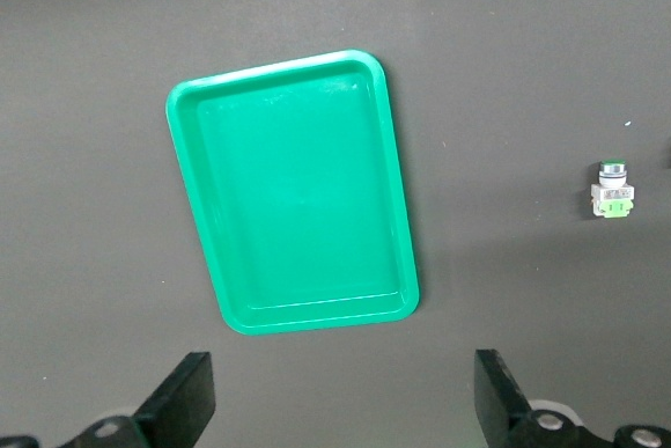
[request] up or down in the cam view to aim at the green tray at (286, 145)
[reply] Up.
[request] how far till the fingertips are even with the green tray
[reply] 0.399 metres.
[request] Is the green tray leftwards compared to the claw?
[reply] Yes.
